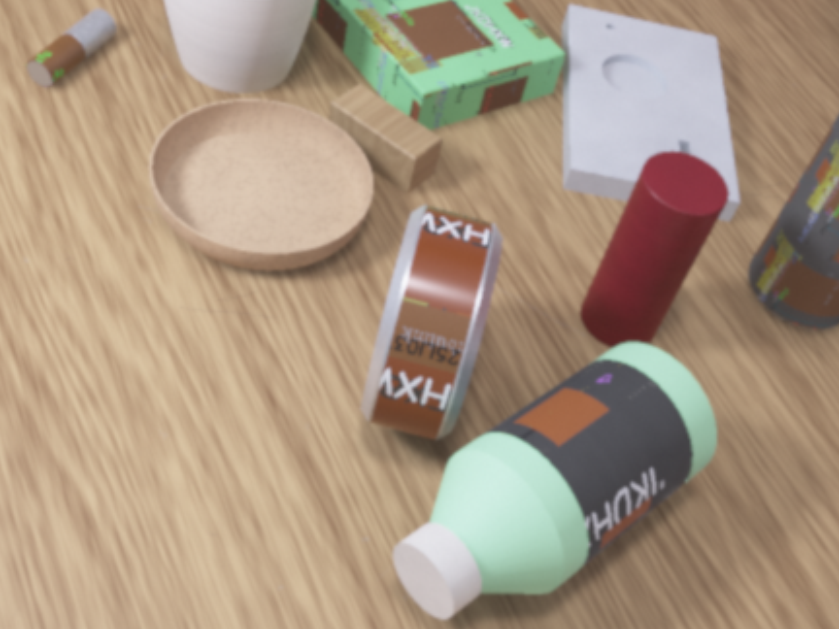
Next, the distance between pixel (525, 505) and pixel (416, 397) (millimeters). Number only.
57

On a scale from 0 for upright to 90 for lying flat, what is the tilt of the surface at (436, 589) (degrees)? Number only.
0

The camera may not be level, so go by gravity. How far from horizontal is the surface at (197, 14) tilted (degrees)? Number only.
83

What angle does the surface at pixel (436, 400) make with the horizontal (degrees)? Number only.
80

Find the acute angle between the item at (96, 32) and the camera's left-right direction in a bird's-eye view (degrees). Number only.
64

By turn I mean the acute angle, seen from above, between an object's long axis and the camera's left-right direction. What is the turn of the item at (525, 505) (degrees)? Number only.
41

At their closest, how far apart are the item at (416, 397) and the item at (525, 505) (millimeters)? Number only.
10

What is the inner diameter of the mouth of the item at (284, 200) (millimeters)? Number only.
94

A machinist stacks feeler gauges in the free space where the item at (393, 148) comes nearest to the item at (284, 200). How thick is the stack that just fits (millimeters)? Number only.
7

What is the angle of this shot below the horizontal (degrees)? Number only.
48

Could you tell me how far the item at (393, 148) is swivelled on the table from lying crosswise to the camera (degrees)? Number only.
38

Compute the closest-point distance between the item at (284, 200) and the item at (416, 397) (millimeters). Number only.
35

